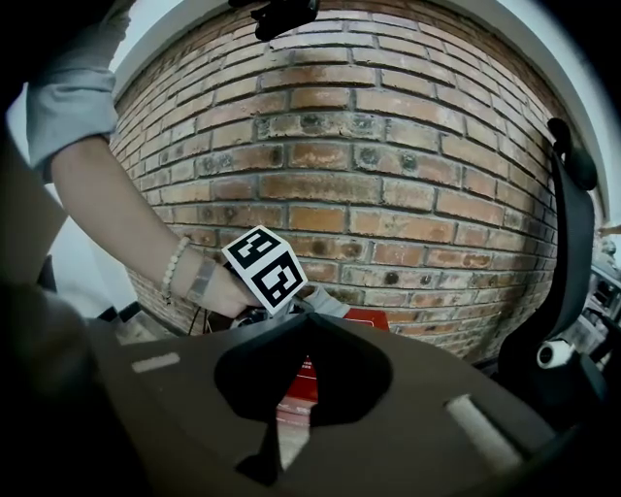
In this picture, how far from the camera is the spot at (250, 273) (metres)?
0.139
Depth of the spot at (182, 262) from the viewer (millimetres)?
128
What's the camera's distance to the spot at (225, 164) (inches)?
10.9
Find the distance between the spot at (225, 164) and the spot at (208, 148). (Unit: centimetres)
7.4
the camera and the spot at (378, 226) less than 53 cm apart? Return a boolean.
true
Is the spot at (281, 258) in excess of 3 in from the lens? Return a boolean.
true
